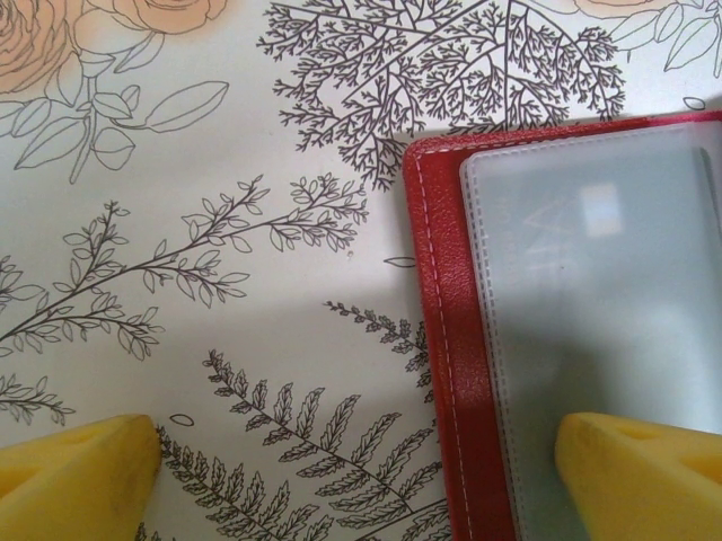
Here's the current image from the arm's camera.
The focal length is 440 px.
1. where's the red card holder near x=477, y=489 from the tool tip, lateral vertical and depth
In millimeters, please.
right: 23, down: 13, back: 4
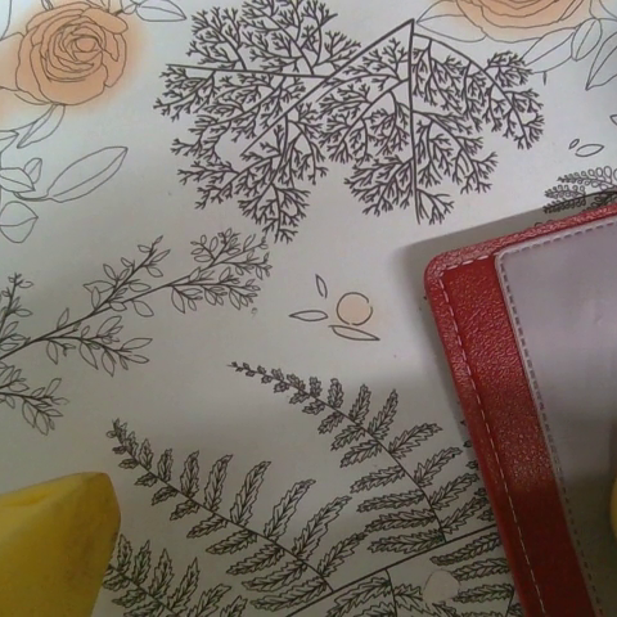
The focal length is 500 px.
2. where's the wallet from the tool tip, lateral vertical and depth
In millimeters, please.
right: 48, up: 23, forward: 21
